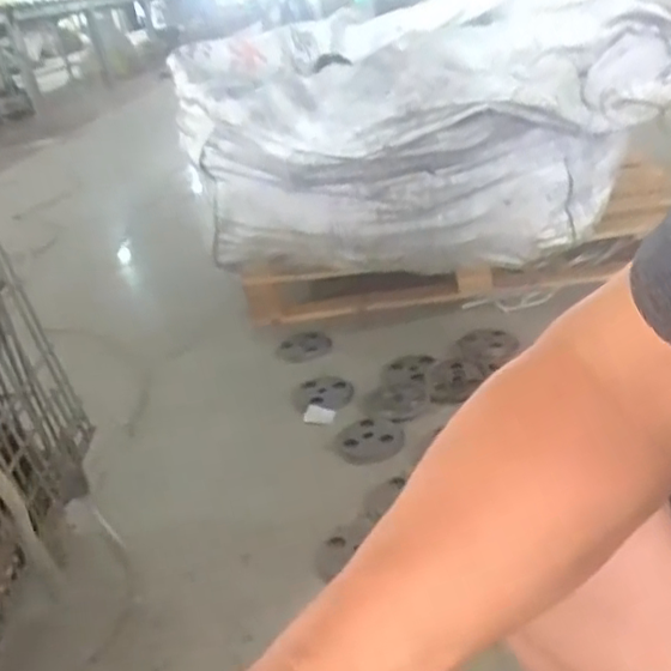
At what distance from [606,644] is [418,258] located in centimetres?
110.0

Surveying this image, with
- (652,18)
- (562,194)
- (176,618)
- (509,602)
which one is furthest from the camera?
(562,194)

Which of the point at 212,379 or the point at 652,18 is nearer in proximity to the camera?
the point at 652,18

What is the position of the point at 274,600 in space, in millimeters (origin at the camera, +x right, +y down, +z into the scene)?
(-84, 367, 983)

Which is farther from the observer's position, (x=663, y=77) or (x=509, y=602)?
(x=663, y=77)

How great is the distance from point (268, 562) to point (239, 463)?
29.5cm

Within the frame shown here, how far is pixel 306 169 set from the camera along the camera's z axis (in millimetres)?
1340

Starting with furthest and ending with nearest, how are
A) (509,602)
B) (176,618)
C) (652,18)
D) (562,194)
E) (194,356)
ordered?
1. (194,356)
2. (562,194)
3. (652,18)
4. (176,618)
5. (509,602)

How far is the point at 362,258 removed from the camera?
1448 millimetres

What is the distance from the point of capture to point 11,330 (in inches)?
35.19

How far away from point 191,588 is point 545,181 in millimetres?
972

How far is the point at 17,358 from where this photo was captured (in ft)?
3.017

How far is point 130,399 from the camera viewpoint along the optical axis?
144.4cm

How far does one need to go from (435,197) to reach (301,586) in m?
0.736

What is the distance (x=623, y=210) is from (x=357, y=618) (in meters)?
1.610

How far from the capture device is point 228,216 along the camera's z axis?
1.556m

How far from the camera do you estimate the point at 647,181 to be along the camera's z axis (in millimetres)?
1737

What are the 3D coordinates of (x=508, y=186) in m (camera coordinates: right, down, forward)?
(0.332, -0.286, 1.363)

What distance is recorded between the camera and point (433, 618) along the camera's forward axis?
30.4cm

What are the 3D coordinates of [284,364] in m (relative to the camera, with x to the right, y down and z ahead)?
(-0.112, 0.064, 1.555)

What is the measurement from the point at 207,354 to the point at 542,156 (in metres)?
0.804

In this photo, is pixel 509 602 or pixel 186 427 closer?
pixel 509 602

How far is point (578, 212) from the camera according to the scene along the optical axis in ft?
4.766
